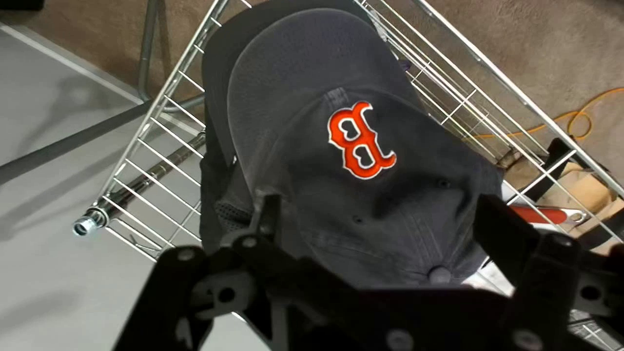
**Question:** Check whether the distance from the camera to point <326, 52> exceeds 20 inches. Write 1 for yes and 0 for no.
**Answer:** 0

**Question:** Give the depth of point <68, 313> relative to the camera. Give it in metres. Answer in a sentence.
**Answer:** Measured from the camera, point <68, 313> is 0.63 metres away.

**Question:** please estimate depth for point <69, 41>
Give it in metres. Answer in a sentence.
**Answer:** Seen from the camera, point <69, 41> lies at a depth of 1.35 metres.

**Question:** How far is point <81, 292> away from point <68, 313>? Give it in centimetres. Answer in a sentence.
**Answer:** Point <68, 313> lies at a distance from point <81, 292> of about 5 centimetres.

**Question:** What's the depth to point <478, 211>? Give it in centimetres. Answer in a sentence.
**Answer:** Along the camera's viewing axis, point <478, 211> is 16 centimetres out.

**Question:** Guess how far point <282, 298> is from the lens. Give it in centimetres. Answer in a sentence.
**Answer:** The z-distance from the camera to point <282, 298> is 9 centimetres.

